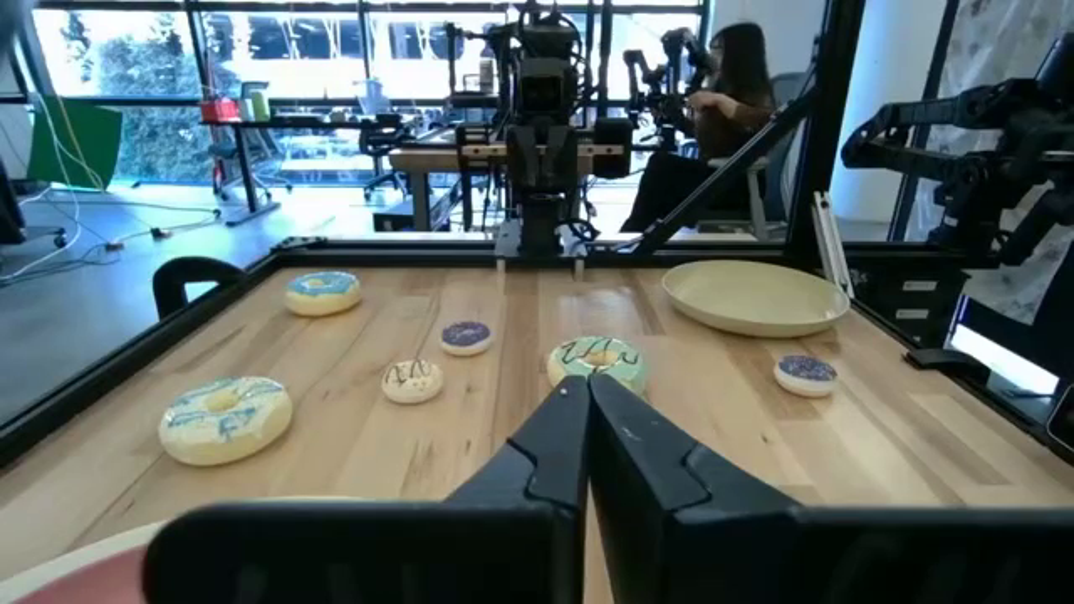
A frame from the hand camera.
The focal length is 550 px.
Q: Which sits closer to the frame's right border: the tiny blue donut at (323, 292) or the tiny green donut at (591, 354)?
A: the tiny green donut
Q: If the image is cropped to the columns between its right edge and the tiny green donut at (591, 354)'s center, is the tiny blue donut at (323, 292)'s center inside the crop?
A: no
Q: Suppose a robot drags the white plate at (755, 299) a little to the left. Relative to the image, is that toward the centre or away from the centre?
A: toward the centre
